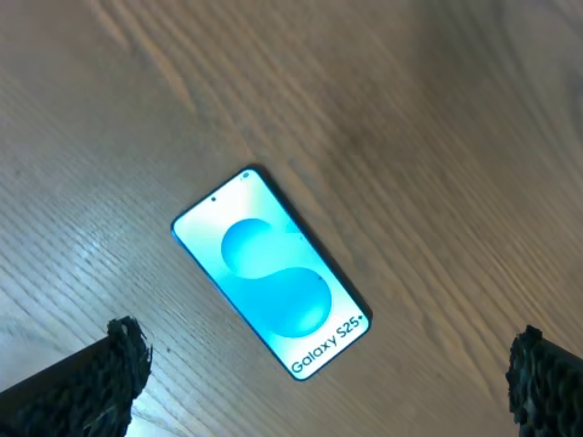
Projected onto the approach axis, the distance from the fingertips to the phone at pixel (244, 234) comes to 0.18 m.
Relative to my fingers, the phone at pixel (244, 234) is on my left.
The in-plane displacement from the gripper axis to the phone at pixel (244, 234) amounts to 0.06 m left and 0.06 m down.
